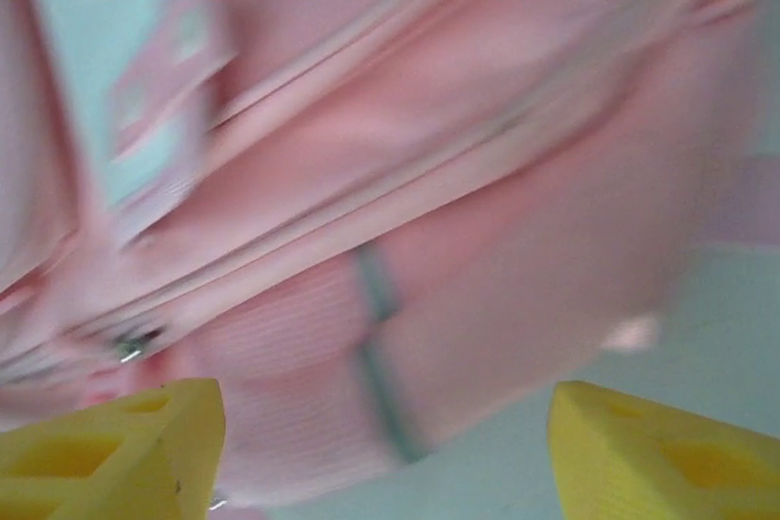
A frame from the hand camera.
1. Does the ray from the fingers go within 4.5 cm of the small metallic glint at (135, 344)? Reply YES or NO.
NO
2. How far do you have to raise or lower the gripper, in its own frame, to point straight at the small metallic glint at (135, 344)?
5.0 cm down
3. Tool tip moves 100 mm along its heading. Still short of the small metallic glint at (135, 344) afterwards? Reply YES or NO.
NO
